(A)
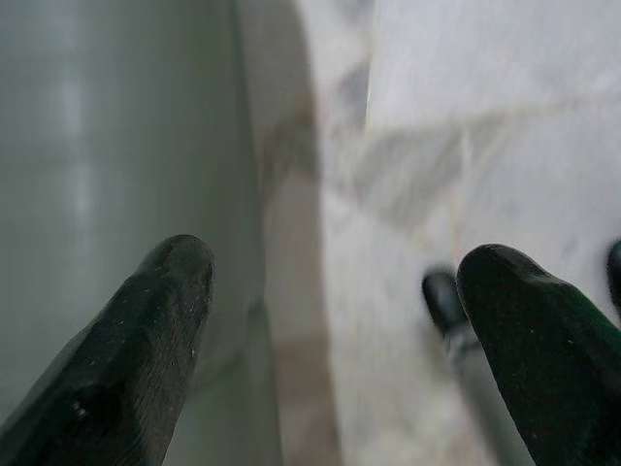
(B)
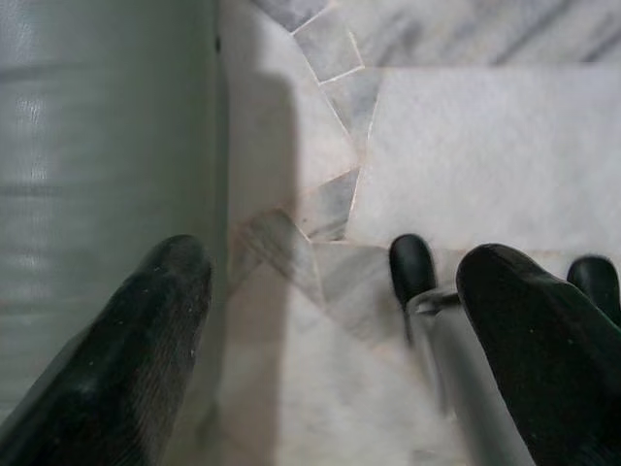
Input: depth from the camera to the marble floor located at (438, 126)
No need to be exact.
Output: About 0.64 metres
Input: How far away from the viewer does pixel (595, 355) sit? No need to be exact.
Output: About 0.06 metres
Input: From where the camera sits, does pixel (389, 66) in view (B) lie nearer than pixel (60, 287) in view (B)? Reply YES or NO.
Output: NO
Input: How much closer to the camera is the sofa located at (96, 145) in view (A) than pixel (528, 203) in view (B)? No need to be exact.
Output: 0.31 metres
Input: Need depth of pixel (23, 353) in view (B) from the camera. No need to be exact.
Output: About 0.28 metres
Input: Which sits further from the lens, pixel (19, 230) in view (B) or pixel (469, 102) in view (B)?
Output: Pixel (469, 102) in view (B)
